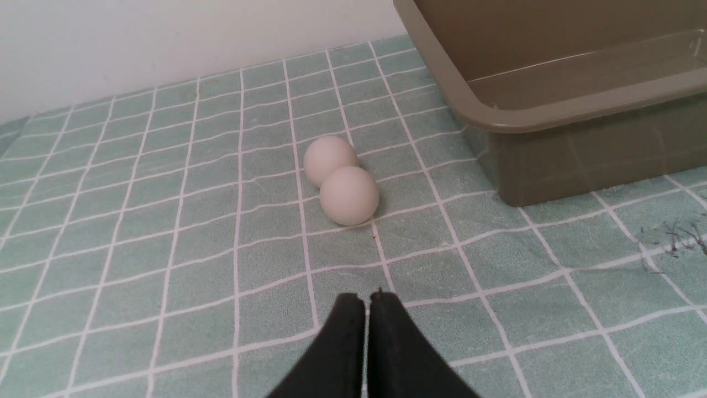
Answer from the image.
> What's the length of the vector from the point at (31, 216) to the point at (510, 297)?
(A) 38 cm
(B) 73 cm
A
> I'm trying to figure out if the bin at (552, 114) or the point at (279, 31) is closer to the camera. Which?
(A) the bin at (552, 114)
(B) the point at (279, 31)
A
> The point at (486, 143) — depth?
(A) 30 cm
(B) 52 cm
A
> Let me know the depth of the point at (31, 216).
(A) 72 cm
(B) 41 cm
(C) 13 cm
(D) 23 cm
B
